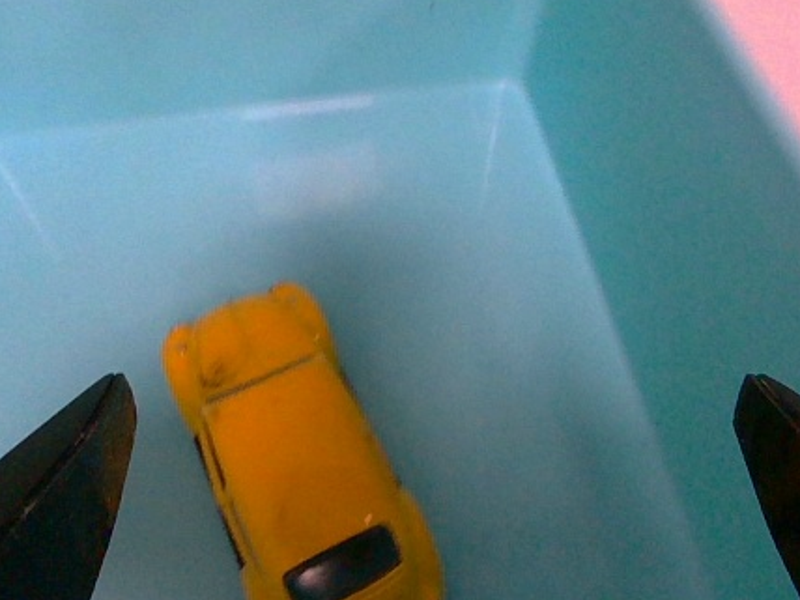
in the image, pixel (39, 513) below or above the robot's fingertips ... below
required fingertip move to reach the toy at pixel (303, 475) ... 1 in to the left, then 3 in down, then 2 in forward
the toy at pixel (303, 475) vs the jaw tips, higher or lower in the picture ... lower
